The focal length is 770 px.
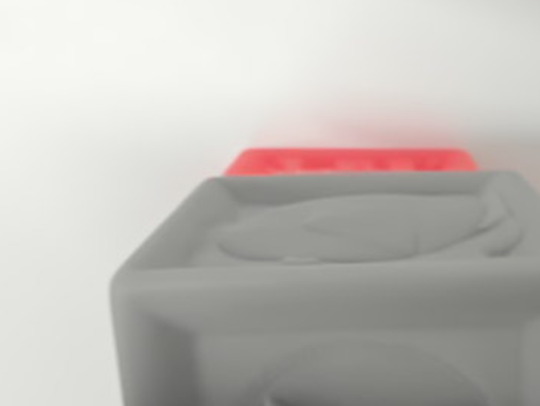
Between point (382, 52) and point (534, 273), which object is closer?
point (534, 273)

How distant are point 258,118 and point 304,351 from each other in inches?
4.04

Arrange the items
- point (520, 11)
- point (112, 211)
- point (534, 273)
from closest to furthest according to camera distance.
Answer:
point (534, 273) < point (520, 11) < point (112, 211)

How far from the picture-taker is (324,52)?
17.8 cm

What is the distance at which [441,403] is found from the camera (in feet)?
0.288

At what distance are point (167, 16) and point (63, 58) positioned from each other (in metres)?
0.026

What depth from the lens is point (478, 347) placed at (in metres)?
0.086

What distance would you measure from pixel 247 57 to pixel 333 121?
0.95 inches

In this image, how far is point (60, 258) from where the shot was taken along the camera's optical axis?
0.646 ft

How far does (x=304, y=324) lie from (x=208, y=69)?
0.107 m

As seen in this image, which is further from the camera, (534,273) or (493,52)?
(493,52)

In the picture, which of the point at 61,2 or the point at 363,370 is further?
the point at 61,2

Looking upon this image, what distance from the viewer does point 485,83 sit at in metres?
0.175

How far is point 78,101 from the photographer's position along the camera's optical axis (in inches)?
7.39

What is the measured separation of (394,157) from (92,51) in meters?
0.073

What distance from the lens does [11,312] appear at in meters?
0.201

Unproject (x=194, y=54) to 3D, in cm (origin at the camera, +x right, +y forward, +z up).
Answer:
(-1.7, 18.2, 3.4)

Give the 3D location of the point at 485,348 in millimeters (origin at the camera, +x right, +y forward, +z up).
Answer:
(25, 86, -17)

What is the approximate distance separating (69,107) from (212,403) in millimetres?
116

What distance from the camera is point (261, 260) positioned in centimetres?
9.4

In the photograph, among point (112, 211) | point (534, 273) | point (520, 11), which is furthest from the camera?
point (112, 211)

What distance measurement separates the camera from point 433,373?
87 mm

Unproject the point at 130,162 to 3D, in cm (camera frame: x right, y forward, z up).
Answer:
(-3.3, 18.9, 0.9)
